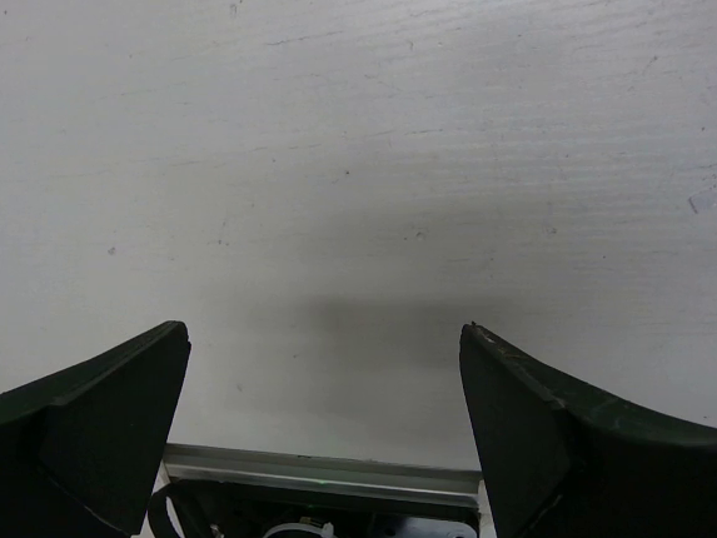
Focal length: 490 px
The spot at (314, 384) to the spot at (594, 319), how far?
A: 9 cm
B: 14 cm
C: 3 cm
D: 5 cm
B

depth check: the spot at (379, 466) vs the spot at (594, 319), which is farther
A: the spot at (379, 466)
B: the spot at (594, 319)
A

Compare the depth of the spot at (314, 384) and the spot at (294, 26); which is closer to the camera?
A: the spot at (294, 26)
B: the spot at (314, 384)
A

Which sits closer to the camera, the spot at (573, 45) or the spot at (190, 133), in this frame?
A: the spot at (190, 133)
B: the spot at (573, 45)
B

